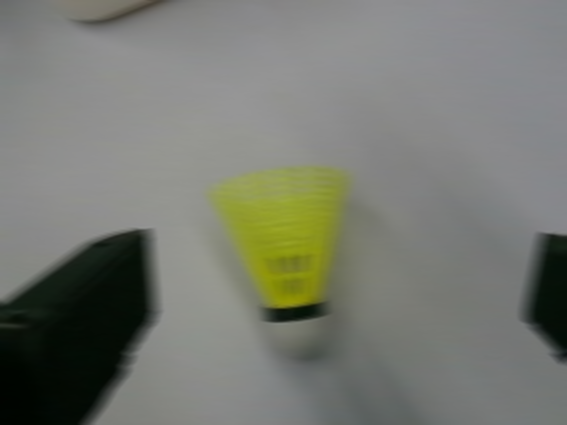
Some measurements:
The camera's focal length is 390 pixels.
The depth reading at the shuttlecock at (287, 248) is 16.2 centimetres.
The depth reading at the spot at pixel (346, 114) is 23.5 centimetres.
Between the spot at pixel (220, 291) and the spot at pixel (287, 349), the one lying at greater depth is the spot at pixel (220, 291).
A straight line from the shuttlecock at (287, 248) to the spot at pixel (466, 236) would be 9.9 centimetres long.
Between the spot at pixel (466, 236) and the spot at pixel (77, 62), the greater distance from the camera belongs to the spot at pixel (77, 62).
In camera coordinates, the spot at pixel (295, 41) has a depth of 26.4 centimetres.
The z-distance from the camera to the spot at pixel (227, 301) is 19.3 centimetres.
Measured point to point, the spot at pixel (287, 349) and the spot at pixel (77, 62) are 24.3 centimetres apart.
